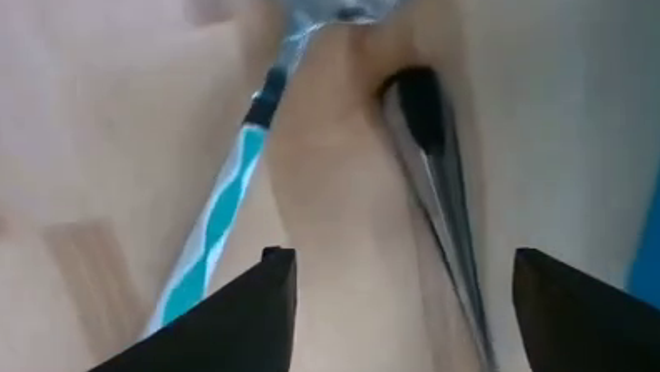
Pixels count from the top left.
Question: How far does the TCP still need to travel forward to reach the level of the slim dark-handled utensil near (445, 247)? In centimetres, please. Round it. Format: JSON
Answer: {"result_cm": 5}

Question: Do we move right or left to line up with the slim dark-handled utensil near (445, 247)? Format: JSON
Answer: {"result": "right"}

